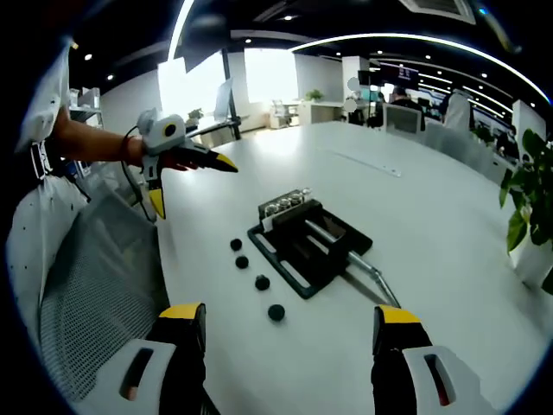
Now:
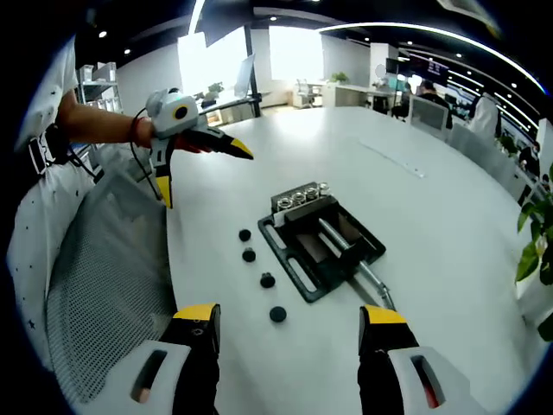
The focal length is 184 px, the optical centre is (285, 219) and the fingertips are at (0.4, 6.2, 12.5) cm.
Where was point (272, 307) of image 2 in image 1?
[270, 306]
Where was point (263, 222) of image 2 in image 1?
[252, 231]
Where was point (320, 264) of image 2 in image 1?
[311, 261]
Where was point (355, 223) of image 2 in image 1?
[340, 223]
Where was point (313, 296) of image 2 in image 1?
[308, 292]
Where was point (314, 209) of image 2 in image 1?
[299, 212]
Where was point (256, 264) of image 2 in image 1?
[249, 270]
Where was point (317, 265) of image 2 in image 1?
[308, 263]
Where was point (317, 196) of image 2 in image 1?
[301, 201]
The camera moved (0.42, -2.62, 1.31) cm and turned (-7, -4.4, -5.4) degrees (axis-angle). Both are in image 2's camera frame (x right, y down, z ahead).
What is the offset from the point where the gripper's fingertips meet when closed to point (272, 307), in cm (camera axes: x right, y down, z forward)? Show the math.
Match in image 1: (270, 306)
Lens distortion: small
With the camera's turn undone = (270, 306) rotated by (7, 4.4, 5.4) degrees = (278, 279)
Parallax in y = 279 − 307 = -28 px
Pixels from centre = 279 − 219 = 60 px
Depth = (focal length × move down − pixels from centre × move ahead) ÷ parallax = (184 × (-2.62) − 60 × 1.31) ÷ (-28) = (-482.08 − 78.6) ÷ (-28) = -560.68 ÷ (-28) = 20.0 cm
Right of the camera ≈ -1.5 cm
Down from the camera ≈ 10.5 cm
From the fingertips = (right, down, depth) − fingertips = (-1.5, 10.5, 20.0) − (0.4, 6.2, 12.5) = (-1.9, 4.3, 7.5) cm
Would closing now pinch that exact spot? no
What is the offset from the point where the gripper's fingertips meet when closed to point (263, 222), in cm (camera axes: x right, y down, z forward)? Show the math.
Match in image 1: (252, 231)
Lens distortion: small
With the camera's turn undone = (252, 231) rotated by (7, 4.4, 5.4) degrees = (266, 206)
Parallax in y = 206 − 222 = -16 px
Pixels from centre = 206 − 219 = -13 px
Depth = (focal length × move down − pixels from centre × move ahead) ÷ parallax = (184 × (-2.62) − (-13) × 1.31) ÷ (-16) = (-482.08 − (-17.03)) ÷ (-16) = -465.05 ÷ (-16) = 29.1 cm
Right of the camera = (x − centre x) × depth ÷ focal length = (263 − 285) × 29.1 ÷ 184 = -3.5 cm
Down from the camera = (y − centre y) × depth ÷ focal length = (222 − 219) × 29.1 ÷ 184 = 0.5 cm
From the fingertips = (right, down, depth) − fingertips = (-3.5, 0.5, 29.1) − (0.4, 6.2, 12.5) = (-3.9, -5.7, 16.6) cm
Would closing now pinch that exact spot? no
